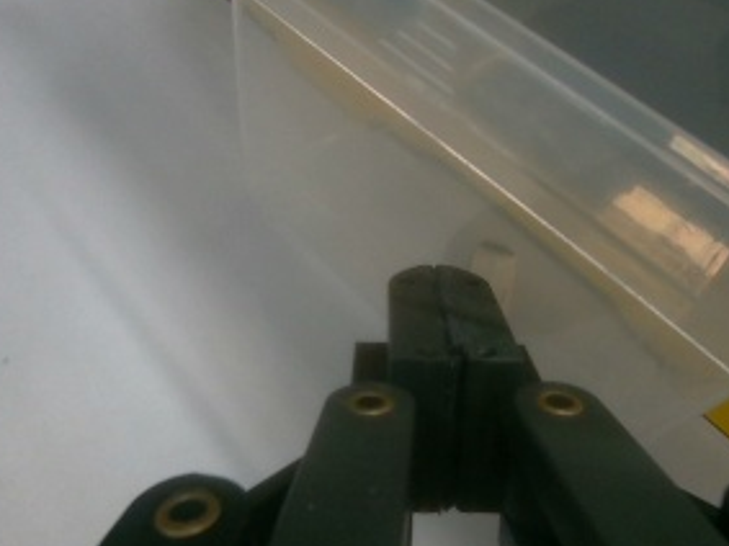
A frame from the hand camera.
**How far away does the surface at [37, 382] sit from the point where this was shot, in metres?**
0.142 metres.

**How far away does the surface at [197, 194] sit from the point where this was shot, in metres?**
0.183 metres.

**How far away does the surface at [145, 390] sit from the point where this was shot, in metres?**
0.144 metres.

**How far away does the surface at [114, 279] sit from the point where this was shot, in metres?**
0.161 metres.

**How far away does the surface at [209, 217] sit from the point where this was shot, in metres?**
0.178 metres.

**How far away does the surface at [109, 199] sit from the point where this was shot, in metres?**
0.177 metres.

